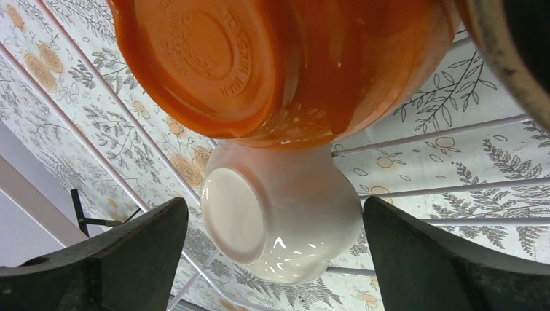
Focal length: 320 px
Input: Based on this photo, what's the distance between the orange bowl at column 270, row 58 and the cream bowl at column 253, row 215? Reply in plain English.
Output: Looks like 9.0 centimeters.
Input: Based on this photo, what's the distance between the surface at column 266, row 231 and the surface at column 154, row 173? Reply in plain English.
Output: Looks like 22.5 centimeters.
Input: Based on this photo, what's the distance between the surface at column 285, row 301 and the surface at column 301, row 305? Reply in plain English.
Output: Looks like 2.5 centimeters.
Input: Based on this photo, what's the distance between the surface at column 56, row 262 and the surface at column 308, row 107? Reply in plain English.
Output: Looks like 7.2 centimeters.
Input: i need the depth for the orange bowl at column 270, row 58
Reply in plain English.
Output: Estimated at 7.1 centimeters.
